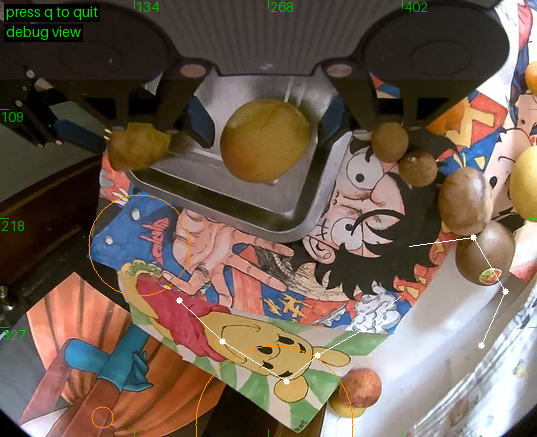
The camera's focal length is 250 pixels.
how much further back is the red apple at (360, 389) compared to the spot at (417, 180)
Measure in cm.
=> 9.6 centimetres
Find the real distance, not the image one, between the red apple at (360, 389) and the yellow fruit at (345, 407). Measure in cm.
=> 6.2 centimetres
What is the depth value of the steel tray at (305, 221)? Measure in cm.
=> 19.7 centimetres
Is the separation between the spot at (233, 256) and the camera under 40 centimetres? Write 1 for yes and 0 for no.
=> 1
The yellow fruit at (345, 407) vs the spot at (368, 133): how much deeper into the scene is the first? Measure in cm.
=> 9.6 centimetres
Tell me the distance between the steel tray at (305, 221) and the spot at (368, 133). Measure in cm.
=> 8.4 centimetres
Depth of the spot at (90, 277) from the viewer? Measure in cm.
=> 62.2 centimetres
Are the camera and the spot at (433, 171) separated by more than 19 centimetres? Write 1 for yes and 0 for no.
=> 0
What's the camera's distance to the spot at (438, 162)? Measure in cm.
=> 15.5 centimetres
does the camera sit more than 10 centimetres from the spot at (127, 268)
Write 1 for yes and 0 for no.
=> 1
